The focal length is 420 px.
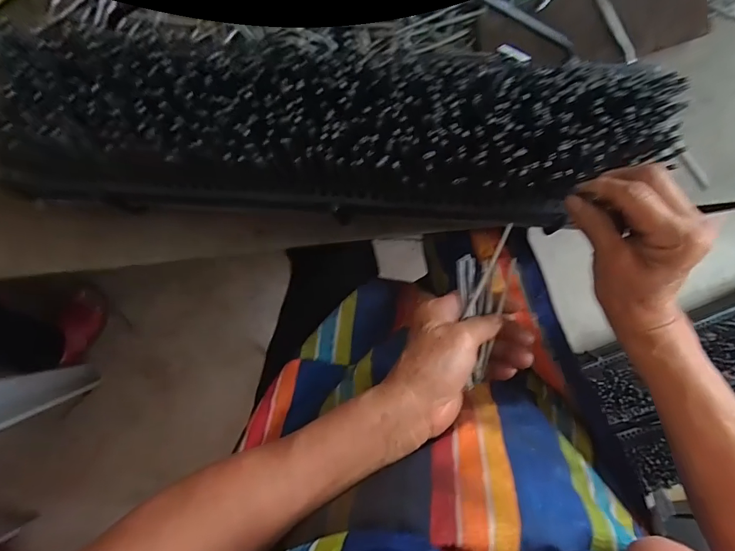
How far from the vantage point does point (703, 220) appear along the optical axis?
9.87 inches

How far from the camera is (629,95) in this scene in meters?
0.33

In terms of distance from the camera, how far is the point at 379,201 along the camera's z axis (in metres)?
0.40

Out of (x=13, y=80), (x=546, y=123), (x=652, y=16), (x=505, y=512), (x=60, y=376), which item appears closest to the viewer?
(x=505, y=512)

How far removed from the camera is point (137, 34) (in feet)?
1.23

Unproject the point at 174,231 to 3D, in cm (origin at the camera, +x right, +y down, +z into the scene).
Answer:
(-20.7, -4.8, 47.6)

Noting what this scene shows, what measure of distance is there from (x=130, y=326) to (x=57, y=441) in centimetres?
30.0

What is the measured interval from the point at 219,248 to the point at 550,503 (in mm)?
406

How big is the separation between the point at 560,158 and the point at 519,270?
133 millimetres

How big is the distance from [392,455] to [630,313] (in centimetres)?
19.4

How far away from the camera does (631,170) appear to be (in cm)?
27.0

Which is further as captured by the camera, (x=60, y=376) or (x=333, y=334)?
(x=60, y=376)

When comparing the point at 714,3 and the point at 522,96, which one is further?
the point at 714,3

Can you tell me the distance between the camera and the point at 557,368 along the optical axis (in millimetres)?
359

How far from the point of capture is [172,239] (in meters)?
0.48

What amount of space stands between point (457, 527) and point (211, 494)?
148 millimetres

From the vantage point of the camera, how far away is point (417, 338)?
11.72 inches

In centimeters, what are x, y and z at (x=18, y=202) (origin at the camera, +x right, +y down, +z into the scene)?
(-35.2, -7.4, 46.1)

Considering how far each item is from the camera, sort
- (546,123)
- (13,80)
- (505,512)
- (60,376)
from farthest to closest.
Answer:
(60,376) → (13,80) → (546,123) → (505,512)

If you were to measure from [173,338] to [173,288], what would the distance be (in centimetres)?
12.7

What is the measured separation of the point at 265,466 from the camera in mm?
268

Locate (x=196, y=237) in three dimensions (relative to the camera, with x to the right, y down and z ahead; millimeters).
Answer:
(-185, -42, 480)

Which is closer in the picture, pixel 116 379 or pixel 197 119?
pixel 197 119
